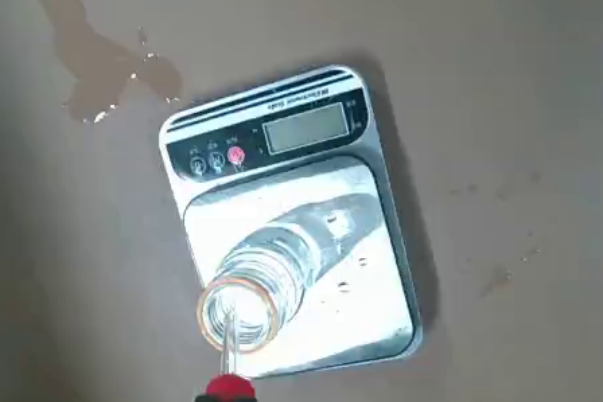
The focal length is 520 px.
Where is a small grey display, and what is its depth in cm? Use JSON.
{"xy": [316, 125], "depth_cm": 34.1}
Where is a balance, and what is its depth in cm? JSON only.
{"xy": [277, 170], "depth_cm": 35.2}
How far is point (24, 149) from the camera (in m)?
0.419
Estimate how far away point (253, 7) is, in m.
0.351
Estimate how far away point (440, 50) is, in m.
0.331
